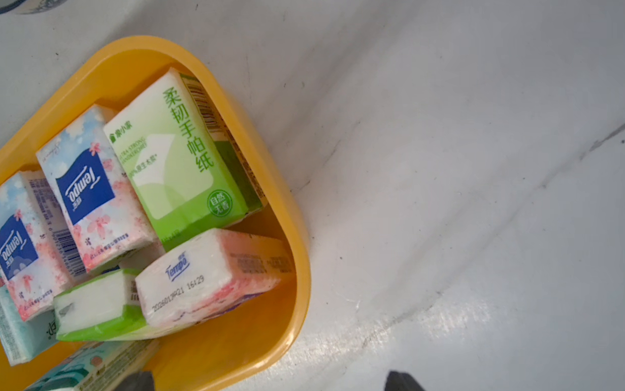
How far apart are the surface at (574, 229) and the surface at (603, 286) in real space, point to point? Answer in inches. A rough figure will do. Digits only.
1
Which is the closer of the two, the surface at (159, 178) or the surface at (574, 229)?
surface at (159, 178)
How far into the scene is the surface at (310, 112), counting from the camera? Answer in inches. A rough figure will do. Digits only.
8
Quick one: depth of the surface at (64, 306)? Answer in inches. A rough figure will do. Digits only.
7
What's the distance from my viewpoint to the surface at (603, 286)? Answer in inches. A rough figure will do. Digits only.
8
